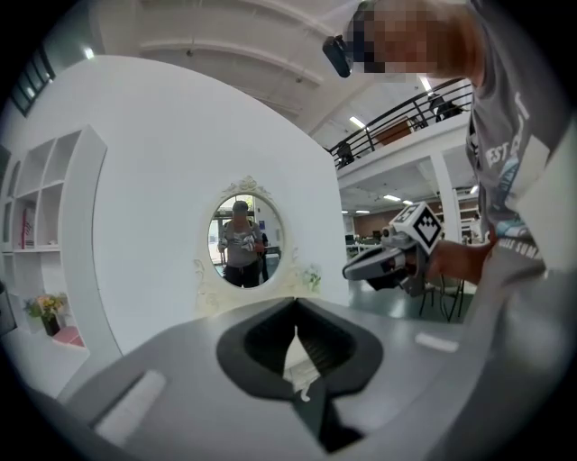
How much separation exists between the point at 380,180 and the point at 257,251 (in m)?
4.115

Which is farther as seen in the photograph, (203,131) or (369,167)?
(369,167)

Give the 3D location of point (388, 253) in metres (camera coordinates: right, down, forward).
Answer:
(0.167, 0.041, 0.204)

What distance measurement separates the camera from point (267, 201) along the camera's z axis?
858mm

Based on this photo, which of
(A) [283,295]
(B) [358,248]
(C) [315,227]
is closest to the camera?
(A) [283,295]

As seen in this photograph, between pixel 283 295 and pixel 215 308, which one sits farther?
pixel 283 295

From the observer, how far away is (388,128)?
2.435 m

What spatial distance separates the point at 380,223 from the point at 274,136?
706.5 centimetres

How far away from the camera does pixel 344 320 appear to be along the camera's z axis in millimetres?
64

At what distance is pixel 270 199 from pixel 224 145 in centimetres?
48.5

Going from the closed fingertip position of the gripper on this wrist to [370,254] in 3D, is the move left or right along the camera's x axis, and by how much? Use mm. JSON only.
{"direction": "right", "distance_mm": 149}

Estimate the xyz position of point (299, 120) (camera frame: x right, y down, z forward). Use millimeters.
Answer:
(378, -4743, 4920)

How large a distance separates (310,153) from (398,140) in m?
2.530

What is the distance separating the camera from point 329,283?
1.108 meters

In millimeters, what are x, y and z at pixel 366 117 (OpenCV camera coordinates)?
(3122, -4666, 4233)

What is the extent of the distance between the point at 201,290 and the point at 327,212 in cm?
111.2

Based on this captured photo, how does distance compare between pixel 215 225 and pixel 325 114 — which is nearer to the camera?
pixel 215 225

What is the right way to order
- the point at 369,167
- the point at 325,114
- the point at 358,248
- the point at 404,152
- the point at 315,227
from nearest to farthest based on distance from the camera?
the point at 315,227, the point at 404,152, the point at 369,167, the point at 325,114, the point at 358,248

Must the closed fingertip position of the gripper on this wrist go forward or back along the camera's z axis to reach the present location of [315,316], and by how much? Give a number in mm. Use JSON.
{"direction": "back", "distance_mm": 28}

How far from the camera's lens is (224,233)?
0.732 meters

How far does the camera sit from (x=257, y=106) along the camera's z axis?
938mm

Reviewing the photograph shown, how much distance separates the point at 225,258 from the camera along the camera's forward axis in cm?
72.4

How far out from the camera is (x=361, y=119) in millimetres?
4369

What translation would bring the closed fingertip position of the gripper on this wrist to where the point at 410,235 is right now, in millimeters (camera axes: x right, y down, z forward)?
(201, -44, 82)

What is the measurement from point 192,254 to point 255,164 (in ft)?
2.254

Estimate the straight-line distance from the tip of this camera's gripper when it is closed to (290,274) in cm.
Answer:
82.6

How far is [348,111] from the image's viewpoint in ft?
13.271
